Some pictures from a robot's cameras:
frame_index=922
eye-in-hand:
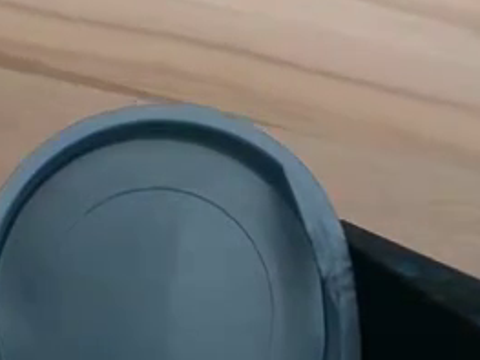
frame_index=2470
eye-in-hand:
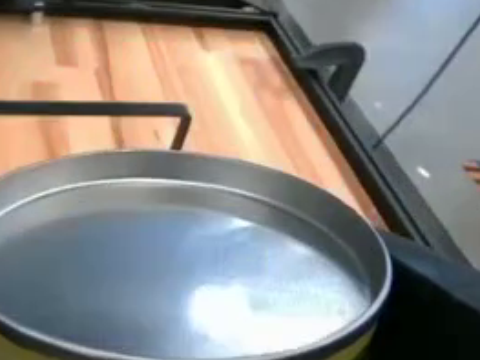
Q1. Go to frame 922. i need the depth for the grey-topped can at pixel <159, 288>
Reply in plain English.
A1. I'd estimate 9.6 centimeters.

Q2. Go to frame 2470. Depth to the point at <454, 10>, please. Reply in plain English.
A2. I'd estimate 326.1 centimeters.

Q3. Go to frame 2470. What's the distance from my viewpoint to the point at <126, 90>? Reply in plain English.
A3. It's about 62.3 centimeters away.

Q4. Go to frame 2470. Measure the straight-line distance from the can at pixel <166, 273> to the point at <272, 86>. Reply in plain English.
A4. Just about 63.7 centimeters.

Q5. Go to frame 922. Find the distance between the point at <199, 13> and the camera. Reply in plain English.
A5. Maybe 24.8 centimeters.

